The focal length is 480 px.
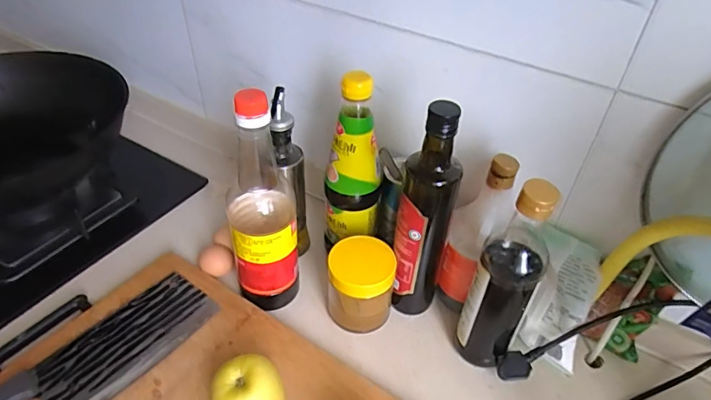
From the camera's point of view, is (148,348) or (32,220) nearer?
(148,348)

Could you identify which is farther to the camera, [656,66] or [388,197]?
[388,197]

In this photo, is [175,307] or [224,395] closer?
[224,395]

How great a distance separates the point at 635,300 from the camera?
1.754 feet

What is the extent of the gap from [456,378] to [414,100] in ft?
1.072

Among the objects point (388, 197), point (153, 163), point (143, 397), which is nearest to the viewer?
point (143, 397)

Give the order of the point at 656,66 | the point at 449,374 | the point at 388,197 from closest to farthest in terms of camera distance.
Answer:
the point at 656,66, the point at 449,374, the point at 388,197

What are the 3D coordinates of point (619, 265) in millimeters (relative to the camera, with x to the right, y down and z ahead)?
(275, 69, 502)

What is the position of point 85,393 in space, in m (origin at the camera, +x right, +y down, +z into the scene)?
(-0.275, 0.197, 0.490)

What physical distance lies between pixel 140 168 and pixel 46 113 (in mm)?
159

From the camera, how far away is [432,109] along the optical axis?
452mm

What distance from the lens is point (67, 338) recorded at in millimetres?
553

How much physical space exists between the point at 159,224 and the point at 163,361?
26.2 centimetres

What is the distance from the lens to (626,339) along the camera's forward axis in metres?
0.561

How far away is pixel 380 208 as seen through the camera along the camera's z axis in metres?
0.641

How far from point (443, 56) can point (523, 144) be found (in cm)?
13.6

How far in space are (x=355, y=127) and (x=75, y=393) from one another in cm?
40.1

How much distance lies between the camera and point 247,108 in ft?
1.465

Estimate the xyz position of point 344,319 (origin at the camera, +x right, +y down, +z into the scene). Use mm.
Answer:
(-14, 143, 578)

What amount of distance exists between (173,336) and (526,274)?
39.2 cm

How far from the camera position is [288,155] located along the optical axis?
0.591 metres

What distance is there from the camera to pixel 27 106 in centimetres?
74.5

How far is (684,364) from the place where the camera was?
0.562 metres
